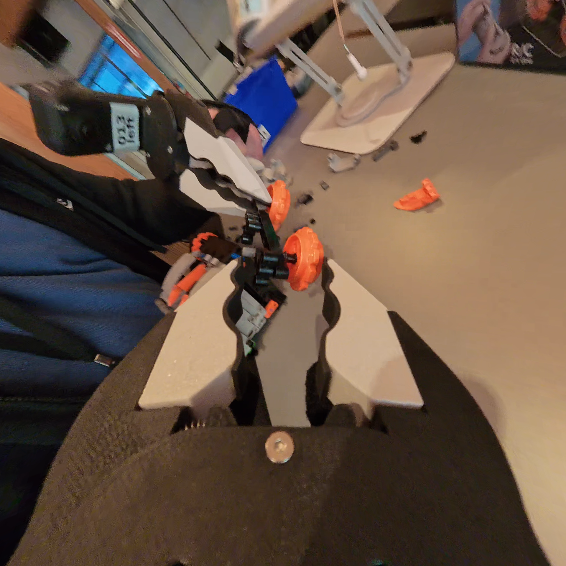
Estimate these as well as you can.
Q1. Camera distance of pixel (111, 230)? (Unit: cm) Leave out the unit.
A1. 36

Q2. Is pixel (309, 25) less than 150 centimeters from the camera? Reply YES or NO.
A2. NO

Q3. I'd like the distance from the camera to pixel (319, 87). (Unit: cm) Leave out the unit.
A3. 55

